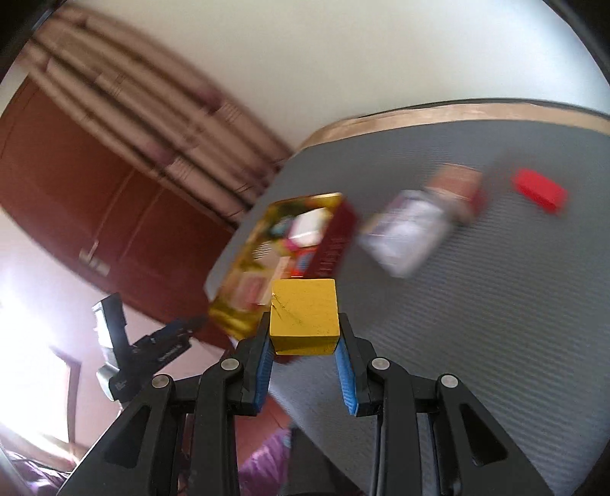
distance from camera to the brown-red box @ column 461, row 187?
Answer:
18 centimetres
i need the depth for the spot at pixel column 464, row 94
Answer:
29 centimetres
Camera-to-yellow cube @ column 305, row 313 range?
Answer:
10 centimetres
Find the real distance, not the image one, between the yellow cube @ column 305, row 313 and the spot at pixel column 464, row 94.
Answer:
51 centimetres
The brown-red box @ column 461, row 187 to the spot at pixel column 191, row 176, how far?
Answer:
88 centimetres
